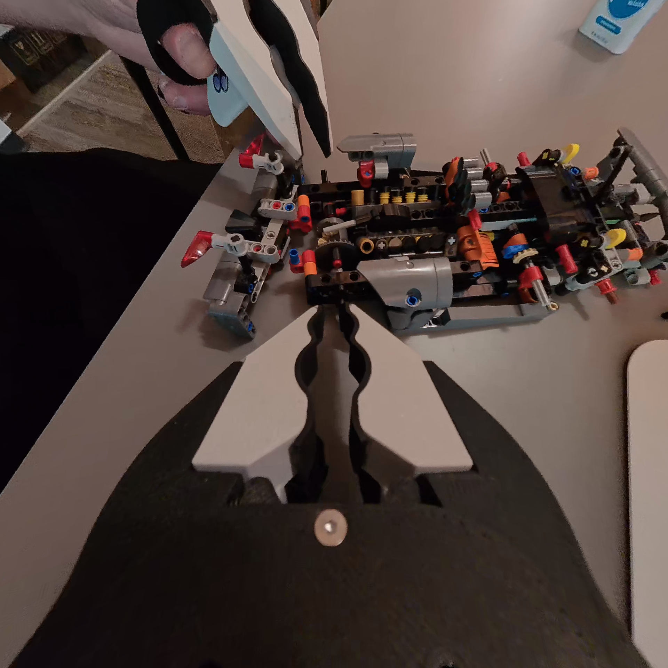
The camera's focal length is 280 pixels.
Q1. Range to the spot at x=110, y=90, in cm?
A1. approximately 133.0 centimeters

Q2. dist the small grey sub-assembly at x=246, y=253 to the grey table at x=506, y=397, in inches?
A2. approximately 6.6 inches

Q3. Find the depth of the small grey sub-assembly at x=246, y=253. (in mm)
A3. approximately 147 millimeters

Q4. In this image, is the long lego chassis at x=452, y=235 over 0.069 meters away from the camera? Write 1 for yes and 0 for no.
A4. 1

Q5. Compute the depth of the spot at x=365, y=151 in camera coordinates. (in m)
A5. approximately 0.155 meters

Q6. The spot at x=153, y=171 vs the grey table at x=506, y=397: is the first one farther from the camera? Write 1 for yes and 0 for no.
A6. 1

